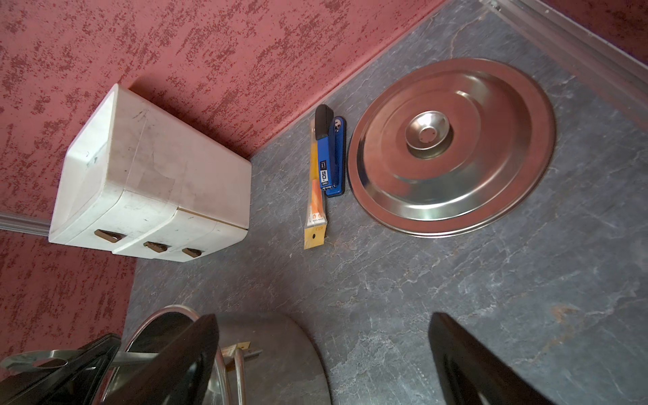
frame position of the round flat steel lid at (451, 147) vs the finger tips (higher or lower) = higher
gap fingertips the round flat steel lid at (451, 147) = 11.5 inches
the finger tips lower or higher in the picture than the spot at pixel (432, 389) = higher
